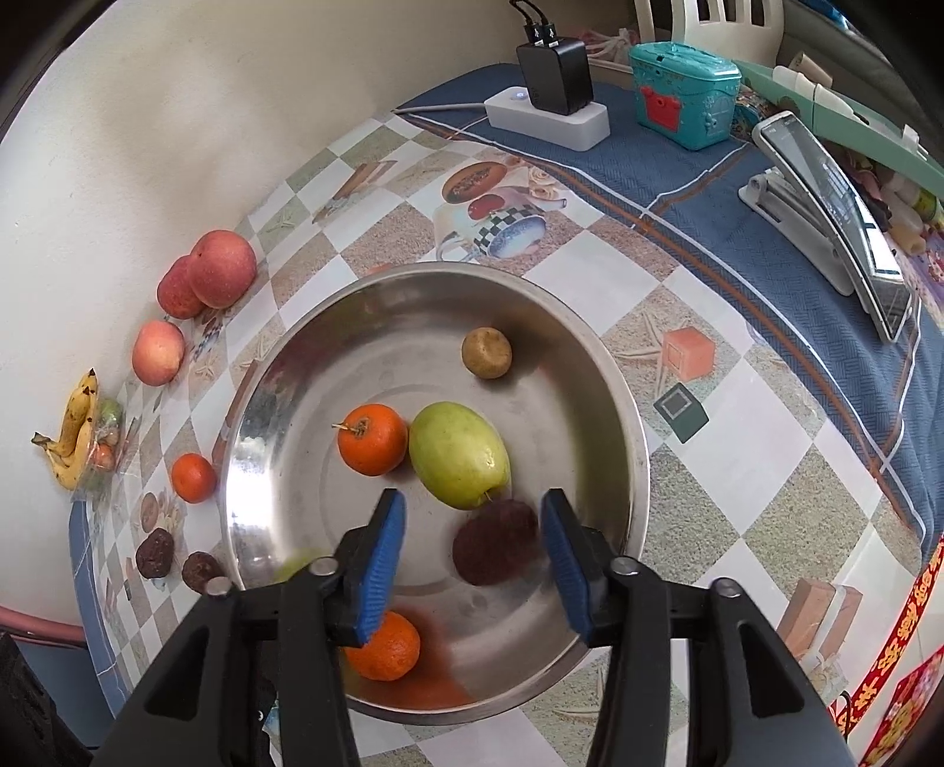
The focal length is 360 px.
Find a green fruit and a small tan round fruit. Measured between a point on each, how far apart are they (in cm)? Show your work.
Green fruit: at (457, 454), depth ≈ 14.3 cm
Small tan round fruit: at (487, 350), depth ≈ 17.2 cm
Difference in the image plane ≈ 4.7 cm
Depth difference = 17.2 - 14.3 = 2.9 cm
Straight-line distance = √(difference in the image plane² + depth difference²) = √(4.7² + 2.9²) = 5.5 cm
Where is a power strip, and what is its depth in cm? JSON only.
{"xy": [509, 110], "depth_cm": 24.3}
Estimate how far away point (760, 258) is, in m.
0.16
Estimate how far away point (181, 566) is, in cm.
22.3
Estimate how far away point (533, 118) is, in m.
0.23
